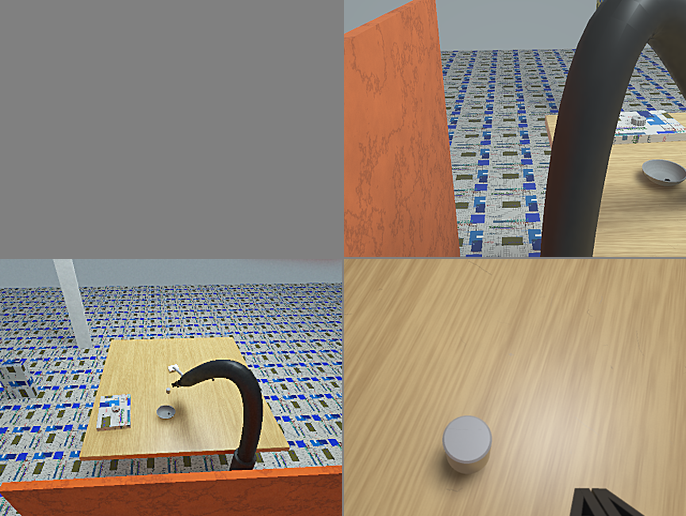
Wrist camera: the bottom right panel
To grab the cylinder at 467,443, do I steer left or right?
Left
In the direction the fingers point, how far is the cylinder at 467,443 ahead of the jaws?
49 millimeters
